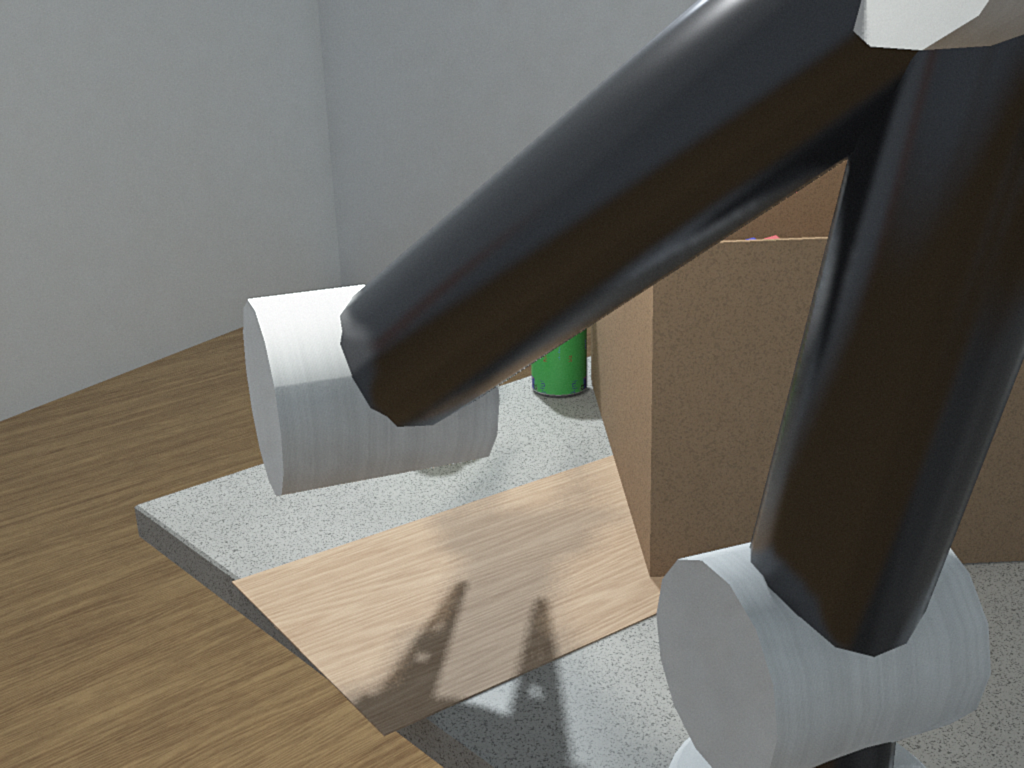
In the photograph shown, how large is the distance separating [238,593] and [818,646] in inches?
17.74

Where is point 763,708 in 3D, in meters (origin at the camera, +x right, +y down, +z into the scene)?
(0.093, 0.120, 0.413)

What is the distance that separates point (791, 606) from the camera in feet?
1.369

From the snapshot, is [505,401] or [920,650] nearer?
[920,650]

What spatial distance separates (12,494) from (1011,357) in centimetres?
298.1

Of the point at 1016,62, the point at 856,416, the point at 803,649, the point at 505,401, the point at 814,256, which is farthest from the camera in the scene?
the point at 505,401

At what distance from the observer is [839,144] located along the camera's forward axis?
0.341 metres

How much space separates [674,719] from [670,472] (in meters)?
0.167

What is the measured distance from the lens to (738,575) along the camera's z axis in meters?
0.428

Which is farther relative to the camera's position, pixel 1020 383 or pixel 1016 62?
pixel 1020 383

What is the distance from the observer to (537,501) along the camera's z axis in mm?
841

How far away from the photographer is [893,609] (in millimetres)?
405

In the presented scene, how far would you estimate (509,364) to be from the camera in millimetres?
451

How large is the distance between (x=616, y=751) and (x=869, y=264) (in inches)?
12.63

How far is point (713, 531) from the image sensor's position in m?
0.719

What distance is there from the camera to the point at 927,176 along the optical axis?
318 millimetres

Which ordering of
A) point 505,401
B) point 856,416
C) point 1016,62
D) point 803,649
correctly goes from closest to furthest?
point 1016,62 → point 856,416 → point 803,649 → point 505,401

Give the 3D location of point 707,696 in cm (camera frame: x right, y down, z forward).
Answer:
(7.9, 12.6, 45.3)

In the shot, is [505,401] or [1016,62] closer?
[1016,62]

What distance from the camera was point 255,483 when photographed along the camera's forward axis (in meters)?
0.891

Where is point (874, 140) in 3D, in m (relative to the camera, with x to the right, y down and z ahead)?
(0.107, -0.072, 0.332)

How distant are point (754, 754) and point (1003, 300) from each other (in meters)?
0.197

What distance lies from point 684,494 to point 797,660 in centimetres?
30.2
